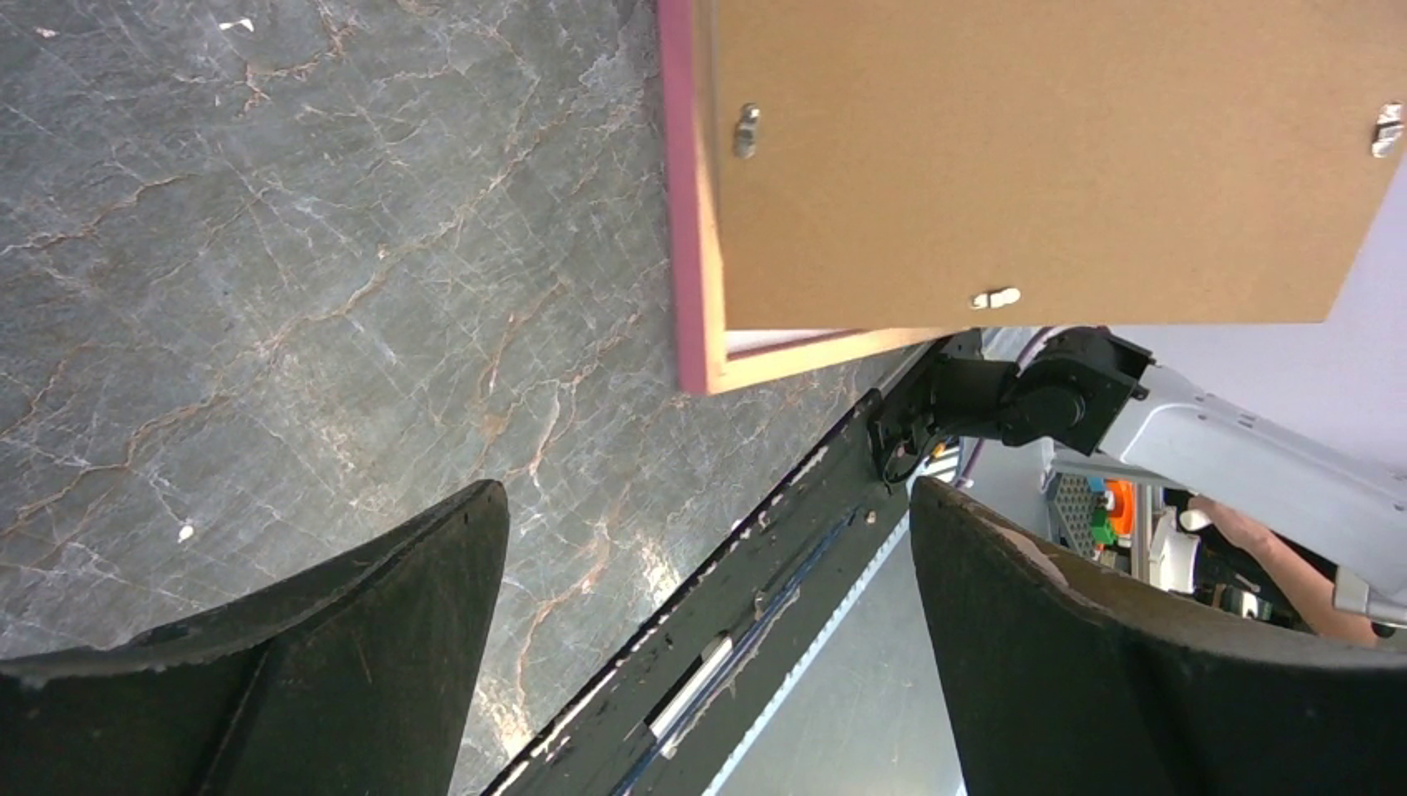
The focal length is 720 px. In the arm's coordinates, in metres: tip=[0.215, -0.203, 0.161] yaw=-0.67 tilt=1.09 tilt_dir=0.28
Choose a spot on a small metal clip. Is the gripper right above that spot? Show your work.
Small metal clip: at (745, 133)
Where the gripper would land: (383, 433)
Offset right in the picture: about 0.148 m
Offset up in the picture: about 0.125 m
Picture right, in the arm's axes = (cos(yaw), sin(yaw)) = (cos(-0.67), sin(-0.67)) = (0.784, -0.621)
Picture up, in the arm's axes = (-sin(yaw), cos(yaw)) = (0.621, 0.784)
Move = offset right * picture right + offset up * picture up = 0.148 * (0.784, -0.621) + 0.125 * (0.621, 0.784) = (0.194, 0.006) m
Target = tip + move = (0.215, -0.203) + (0.194, 0.006) = (0.409, -0.197) m
Length of the move = sqrt(0.194^2 + 0.006^2) = 0.194 m
Lined up (within 0.02 m)? 0.194 >= 0.02, so no
